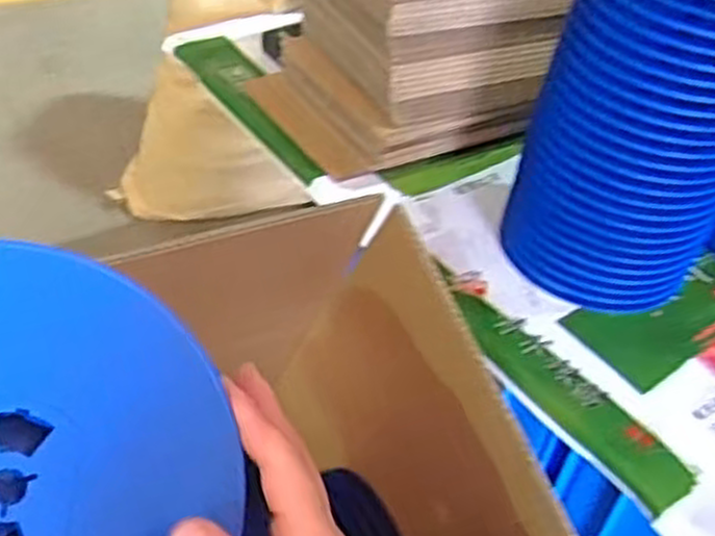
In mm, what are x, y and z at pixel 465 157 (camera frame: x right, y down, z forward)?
(119, -122, 947)

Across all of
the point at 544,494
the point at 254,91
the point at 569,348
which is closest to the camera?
the point at 544,494

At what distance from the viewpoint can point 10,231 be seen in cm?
138.3

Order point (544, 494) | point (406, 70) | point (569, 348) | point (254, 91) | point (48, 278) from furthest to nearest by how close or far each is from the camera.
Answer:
1. point (254, 91)
2. point (406, 70)
3. point (569, 348)
4. point (544, 494)
5. point (48, 278)

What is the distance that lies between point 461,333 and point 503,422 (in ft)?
0.224

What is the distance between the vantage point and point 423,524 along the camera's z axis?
71.0cm

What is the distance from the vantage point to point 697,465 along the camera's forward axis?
2.105 ft

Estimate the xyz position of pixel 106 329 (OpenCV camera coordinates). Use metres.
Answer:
(-0.095, 0.023, 0.311)

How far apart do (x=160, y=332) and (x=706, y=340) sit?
23.45 inches

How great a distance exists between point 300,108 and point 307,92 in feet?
0.068

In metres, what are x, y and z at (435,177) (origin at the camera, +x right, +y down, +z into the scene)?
(0.086, -0.101, 0.956)

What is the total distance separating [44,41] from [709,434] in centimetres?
189.2

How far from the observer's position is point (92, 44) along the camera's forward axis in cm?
207.5

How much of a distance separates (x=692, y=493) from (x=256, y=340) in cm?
43.2

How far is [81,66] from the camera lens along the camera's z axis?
2020 millimetres

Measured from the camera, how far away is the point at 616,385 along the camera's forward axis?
0.689 metres

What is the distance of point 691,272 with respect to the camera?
81.9 cm

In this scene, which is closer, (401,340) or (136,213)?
(401,340)

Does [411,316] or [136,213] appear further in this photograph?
[136,213]

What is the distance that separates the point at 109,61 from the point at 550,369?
5.430 ft

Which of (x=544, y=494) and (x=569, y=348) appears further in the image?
(x=569, y=348)

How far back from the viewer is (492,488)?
1.980 feet

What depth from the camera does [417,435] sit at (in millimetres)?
683
